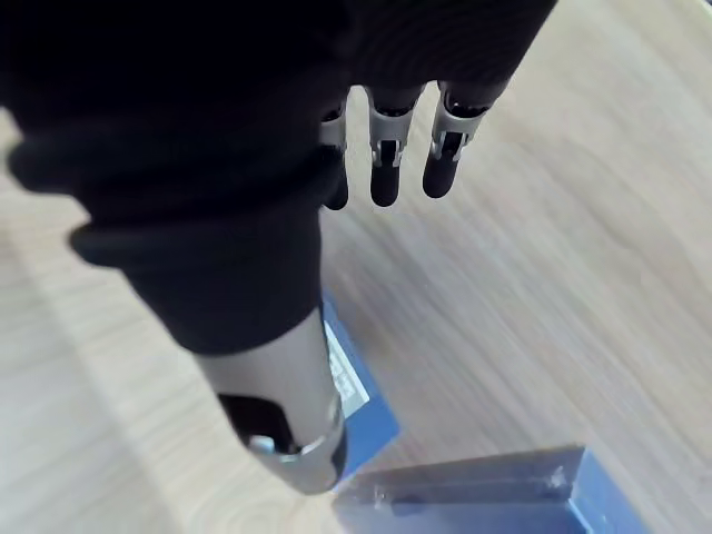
### If you measured from the camera, would the surface at (101, 454) or the surface at (451, 504) be closer?
Options: the surface at (451, 504) | the surface at (101, 454)
the surface at (451, 504)

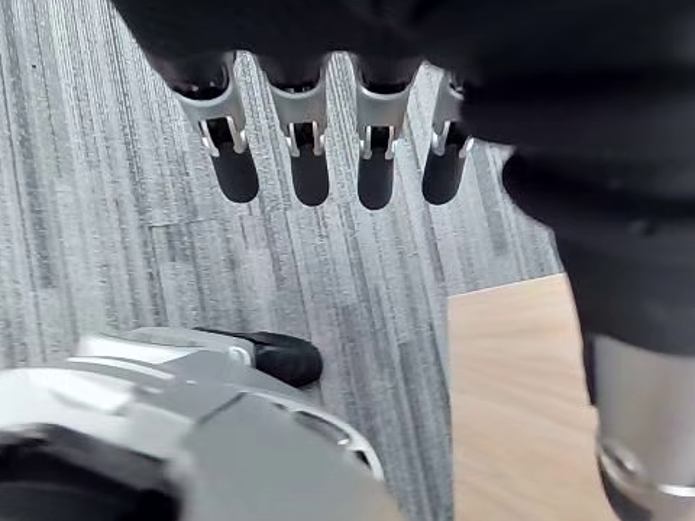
### If you measured from the camera, would the surface at (115, 280) or the surface at (271, 463) be closer?
Options: the surface at (271, 463) | the surface at (115, 280)
the surface at (271, 463)

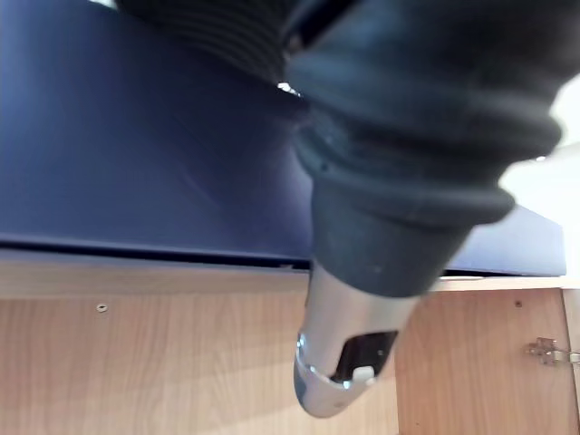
### If you measured from the camera, would the surface at (134, 178) or the surface at (483, 366) be closer?
Options: the surface at (483, 366) | the surface at (134, 178)
the surface at (134, 178)

